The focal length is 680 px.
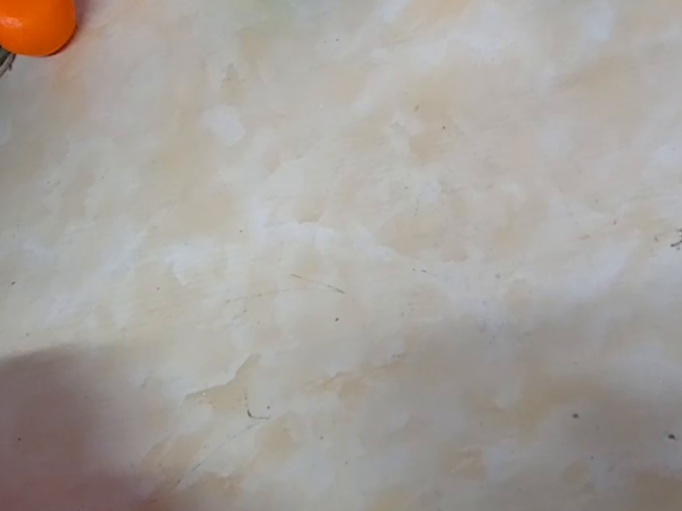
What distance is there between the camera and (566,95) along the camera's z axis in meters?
0.232

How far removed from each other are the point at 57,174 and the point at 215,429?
14.8 cm

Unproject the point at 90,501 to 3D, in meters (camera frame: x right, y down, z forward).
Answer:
(-0.083, 0.076, 0.234)

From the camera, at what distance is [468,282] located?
21.6 centimetres

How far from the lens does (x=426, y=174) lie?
24.0 centimetres

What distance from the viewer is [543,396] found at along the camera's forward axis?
0.633 feet

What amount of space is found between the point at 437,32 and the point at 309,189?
7.9 centimetres

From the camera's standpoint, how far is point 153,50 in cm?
32.5

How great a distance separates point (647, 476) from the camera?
0.574ft

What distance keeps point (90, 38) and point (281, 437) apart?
0.750 ft

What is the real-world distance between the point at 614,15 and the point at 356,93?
100mm

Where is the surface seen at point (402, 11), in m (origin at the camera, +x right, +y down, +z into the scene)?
(0.026, -0.095, 0.278)

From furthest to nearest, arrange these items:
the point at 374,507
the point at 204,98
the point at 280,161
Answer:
the point at 204,98 > the point at 280,161 > the point at 374,507

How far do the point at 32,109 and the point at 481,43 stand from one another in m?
0.220

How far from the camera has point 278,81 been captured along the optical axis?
0.286 m

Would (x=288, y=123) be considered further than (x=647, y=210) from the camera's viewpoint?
Yes

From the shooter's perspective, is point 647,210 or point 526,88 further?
point 526,88

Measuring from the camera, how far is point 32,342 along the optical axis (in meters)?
0.274

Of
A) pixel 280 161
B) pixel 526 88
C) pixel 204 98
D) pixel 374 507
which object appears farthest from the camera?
pixel 204 98

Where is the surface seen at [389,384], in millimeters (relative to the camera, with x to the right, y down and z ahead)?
(16, 37, 212)

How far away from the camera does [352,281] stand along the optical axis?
0.761ft

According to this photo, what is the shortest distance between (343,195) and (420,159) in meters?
0.030
